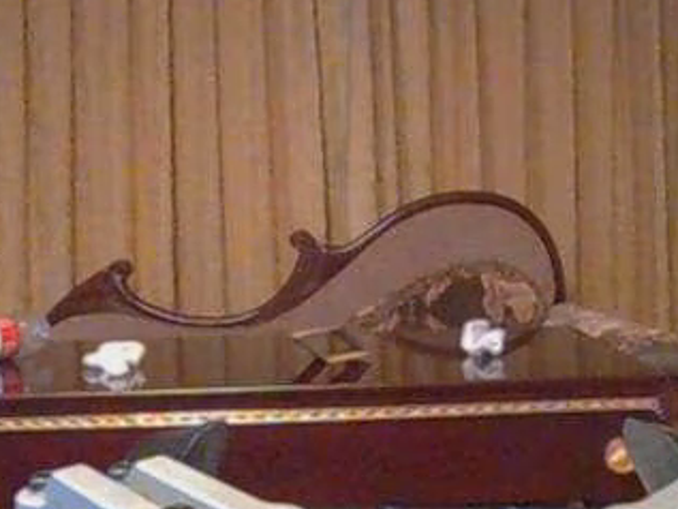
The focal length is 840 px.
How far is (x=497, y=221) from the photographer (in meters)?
2.587

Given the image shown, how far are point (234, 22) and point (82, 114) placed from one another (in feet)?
2.146

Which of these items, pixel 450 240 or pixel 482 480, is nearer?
pixel 482 480

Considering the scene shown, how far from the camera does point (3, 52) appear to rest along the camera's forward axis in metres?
3.119

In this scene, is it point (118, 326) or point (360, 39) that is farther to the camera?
point (360, 39)

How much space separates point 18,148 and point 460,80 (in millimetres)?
1660

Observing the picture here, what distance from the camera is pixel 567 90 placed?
3125 millimetres

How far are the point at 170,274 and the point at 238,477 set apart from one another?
220.5 cm

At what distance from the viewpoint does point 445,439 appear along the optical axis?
1009mm

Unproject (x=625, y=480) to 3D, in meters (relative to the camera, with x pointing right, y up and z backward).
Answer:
(0.350, -0.276, -1.002)

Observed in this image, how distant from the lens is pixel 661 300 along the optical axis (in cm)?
311.5

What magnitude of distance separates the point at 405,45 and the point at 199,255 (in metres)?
1.099

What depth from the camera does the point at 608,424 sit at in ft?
3.274

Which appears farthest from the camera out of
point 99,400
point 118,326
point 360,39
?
point 360,39

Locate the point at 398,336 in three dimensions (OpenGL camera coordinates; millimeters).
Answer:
(97, -131, -1324)

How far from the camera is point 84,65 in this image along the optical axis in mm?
3118

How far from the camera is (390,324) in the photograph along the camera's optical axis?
232.1cm

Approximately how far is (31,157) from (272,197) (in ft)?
2.947

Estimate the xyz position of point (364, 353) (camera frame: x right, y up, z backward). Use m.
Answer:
(0.038, -0.141, -1.191)

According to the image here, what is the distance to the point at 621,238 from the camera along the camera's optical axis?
315.3cm

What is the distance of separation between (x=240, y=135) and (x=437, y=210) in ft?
2.985

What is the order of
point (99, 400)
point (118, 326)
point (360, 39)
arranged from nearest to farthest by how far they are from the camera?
point (99, 400) < point (118, 326) < point (360, 39)
